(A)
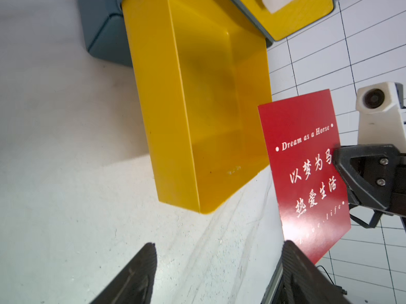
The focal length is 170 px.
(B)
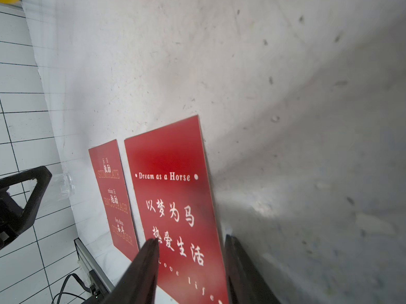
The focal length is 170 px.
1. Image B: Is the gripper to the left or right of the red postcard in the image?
right
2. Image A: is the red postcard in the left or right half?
right
